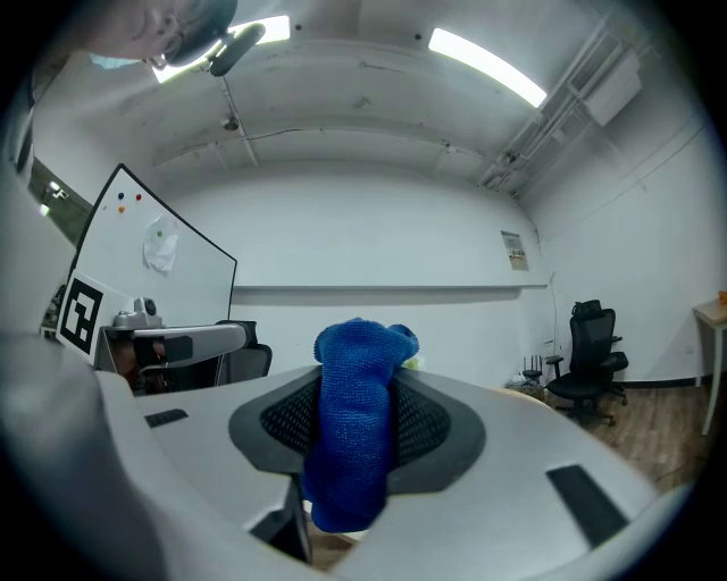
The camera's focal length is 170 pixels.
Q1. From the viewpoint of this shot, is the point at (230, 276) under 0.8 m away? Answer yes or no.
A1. no

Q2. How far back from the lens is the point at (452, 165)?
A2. 1.9 m

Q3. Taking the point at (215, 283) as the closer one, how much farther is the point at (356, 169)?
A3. 0.8 m

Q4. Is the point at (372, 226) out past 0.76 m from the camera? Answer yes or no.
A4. yes

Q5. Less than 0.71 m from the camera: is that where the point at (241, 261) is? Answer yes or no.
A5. no

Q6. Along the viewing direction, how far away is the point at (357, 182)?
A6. 1.8 m

